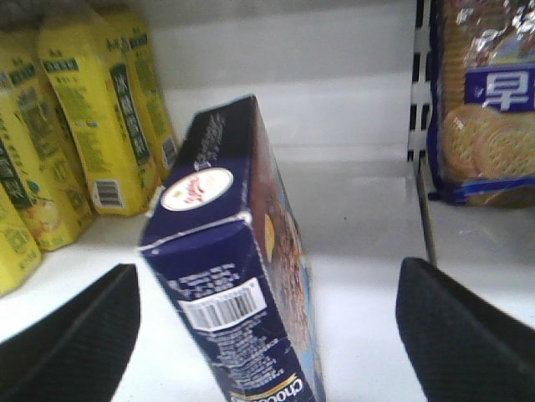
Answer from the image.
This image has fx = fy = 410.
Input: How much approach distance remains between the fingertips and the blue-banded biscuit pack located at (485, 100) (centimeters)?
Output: about 20.7 cm
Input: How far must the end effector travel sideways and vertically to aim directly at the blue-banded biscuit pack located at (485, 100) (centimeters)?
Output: right 16.3 cm, then up 2.0 cm
